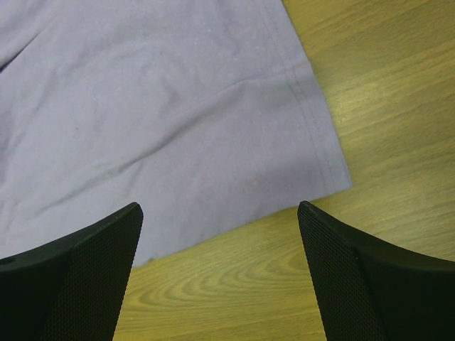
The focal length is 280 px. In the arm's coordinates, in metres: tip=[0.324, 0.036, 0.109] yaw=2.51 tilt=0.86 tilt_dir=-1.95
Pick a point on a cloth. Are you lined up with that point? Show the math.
Cloth: at (183, 109)
Going straight down, the gripper lands at: (254, 189)
Gap right in the image ≈ -0.063 m
Gap up in the image ≈ 0.071 m
Image right, in the arm's axes = (cos(yaw), sin(yaw)) = (cos(2.51), sin(2.51)) = (-0.807, 0.590)
Image up, in the arm's axes = (-sin(yaw), cos(yaw)) = (-0.590, -0.807)
Move = gap right × image right + gap up × image up = -0.063 × (-0.807, 0.590) + 0.071 × (-0.590, -0.807) = (0.009, -0.094) m
Goal = tip + move = (0.324, 0.036) + (0.009, -0.094) = (0.333, -0.058) m
Distance to move = √(0.009² + (-0.094)²) = 0.094 m
Lined up (within 0.02 m)? 0.094 ≥ 0.02, so no
